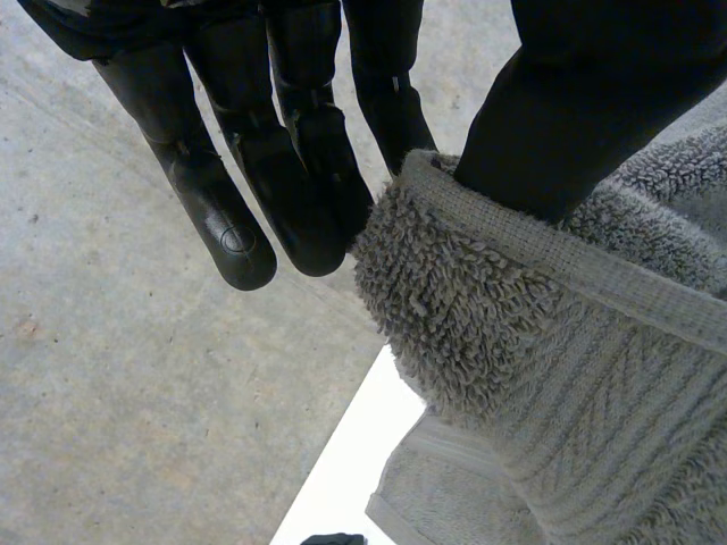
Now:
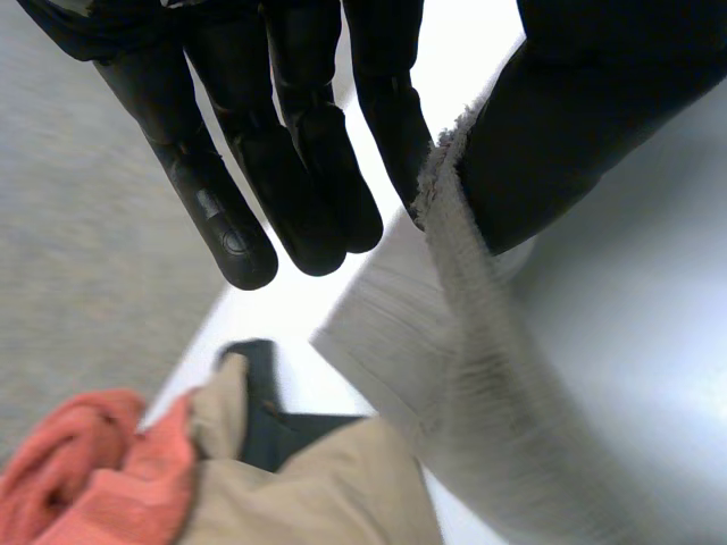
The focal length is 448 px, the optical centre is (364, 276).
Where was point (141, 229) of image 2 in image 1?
[233, 383]
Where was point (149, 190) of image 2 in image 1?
[242, 339]
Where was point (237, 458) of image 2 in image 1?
out of view
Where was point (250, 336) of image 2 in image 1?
[341, 521]
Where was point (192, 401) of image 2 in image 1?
out of view
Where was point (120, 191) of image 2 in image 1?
[214, 343]
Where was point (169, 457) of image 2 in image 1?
out of view
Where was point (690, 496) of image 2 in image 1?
out of view
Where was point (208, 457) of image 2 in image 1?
out of view
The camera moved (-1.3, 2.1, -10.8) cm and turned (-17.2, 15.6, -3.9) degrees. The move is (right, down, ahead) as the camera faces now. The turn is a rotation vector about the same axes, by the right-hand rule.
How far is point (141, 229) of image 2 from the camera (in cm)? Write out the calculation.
Same point in image 1: (233, 383)
Lens distortion: small
With the camera's turn undone = (233, 383) rotated by (17.2, -15.6, 3.9) degrees = (87, 236)
Shift in x = 87 − 141 = -54 px
Pixels from centre = 87 − 364 = -277 px
Depth = (focal length × move right − pixels from centre × move ahead) / shift = (448 × (-1.3) − (-277) × (-10.8)) / (-54) = (-582.4 − 2991.6) / (-54) = -3574 / (-54) = 66.2 cm
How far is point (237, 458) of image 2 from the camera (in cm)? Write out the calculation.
Same point in image 1: out of view, so can't triangulate
Estimated depth ≈ 35.2 cm
